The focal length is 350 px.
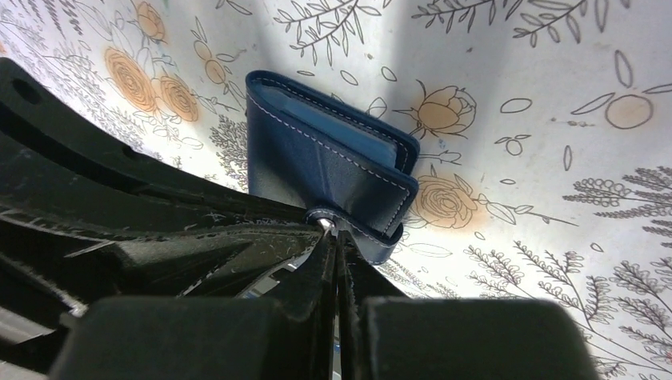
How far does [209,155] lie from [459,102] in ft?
0.505

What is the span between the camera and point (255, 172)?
0.162m

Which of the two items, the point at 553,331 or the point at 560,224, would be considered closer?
the point at 553,331

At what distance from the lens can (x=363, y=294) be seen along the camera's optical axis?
0.079 m

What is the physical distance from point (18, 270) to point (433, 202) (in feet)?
0.422

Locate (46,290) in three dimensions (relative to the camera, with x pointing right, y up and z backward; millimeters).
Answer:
(-77, -27, -91)

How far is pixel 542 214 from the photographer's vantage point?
11.5 cm

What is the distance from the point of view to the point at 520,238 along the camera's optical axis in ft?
0.413

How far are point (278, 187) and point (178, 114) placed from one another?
0.087m

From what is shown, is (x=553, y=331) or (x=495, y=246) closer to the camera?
(x=553, y=331)

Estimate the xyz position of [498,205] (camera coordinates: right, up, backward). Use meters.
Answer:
(0.058, -0.005, -0.122)

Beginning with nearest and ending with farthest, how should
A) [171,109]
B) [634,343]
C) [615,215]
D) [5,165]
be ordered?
[5,165] < [615,215] < [634,343] < [171,109]

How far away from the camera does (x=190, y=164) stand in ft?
0.756

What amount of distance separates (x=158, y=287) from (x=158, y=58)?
0.116 meters

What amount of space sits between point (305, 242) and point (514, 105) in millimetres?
97

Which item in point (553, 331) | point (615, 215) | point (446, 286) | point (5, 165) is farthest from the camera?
point (446, 286)

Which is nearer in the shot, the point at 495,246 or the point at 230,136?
the point at 495,246

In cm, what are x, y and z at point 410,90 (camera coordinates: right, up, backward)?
(2.4, 3.2, -11.3)

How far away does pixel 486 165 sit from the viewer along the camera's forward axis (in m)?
0.115

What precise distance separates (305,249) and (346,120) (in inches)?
2.42

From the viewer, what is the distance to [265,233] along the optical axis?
13.5cm

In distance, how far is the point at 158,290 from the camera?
12.7 centimetres

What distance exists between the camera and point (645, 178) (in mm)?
92
